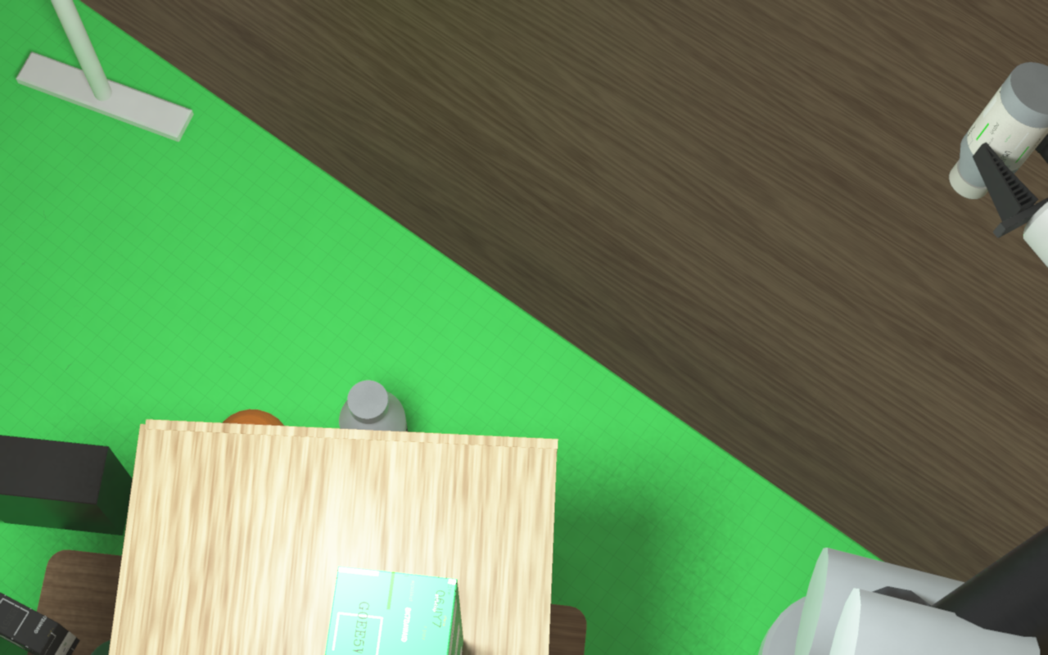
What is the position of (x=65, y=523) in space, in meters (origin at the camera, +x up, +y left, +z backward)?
(-0.157, 0.367, -1.331)

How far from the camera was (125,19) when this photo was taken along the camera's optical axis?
2.39 m

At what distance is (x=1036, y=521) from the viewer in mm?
2136

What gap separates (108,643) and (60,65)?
0.54 m

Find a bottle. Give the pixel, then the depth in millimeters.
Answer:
(1005, 127), 1122 millimeters

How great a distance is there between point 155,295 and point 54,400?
12.3cm

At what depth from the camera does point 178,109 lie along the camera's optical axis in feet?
4.86

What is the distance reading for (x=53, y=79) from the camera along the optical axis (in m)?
1.49

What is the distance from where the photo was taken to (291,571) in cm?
105.8

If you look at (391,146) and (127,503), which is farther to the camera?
(391,146)

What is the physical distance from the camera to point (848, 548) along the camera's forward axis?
4.446 ft

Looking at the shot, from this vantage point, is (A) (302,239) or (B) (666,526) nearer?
(B) (666,526)

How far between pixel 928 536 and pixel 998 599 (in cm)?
119.2

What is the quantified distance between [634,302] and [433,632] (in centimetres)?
139.1

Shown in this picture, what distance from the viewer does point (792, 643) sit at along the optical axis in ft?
4.24

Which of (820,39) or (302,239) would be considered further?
(820,39)

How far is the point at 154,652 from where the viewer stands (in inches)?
40.89

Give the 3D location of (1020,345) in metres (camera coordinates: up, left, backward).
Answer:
(-0.025, -0.665, -2.224)
